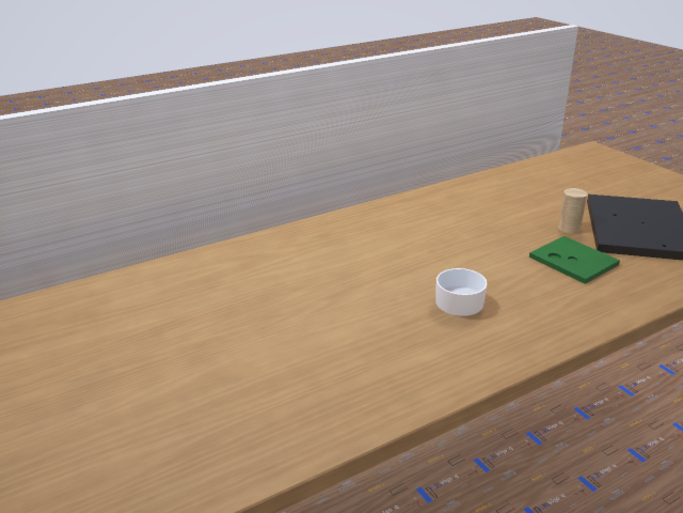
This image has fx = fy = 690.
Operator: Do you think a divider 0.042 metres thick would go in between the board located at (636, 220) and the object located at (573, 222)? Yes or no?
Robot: No.
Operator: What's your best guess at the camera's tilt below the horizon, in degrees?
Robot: 30
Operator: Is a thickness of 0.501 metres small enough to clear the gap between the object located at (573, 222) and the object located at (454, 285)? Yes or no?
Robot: No.
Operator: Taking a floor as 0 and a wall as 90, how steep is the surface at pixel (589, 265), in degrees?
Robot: 0
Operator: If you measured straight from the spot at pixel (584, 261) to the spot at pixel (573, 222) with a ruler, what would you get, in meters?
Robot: 0.124
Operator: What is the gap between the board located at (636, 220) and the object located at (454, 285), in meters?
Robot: 0.275
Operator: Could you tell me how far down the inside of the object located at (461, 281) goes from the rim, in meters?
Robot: 0.032
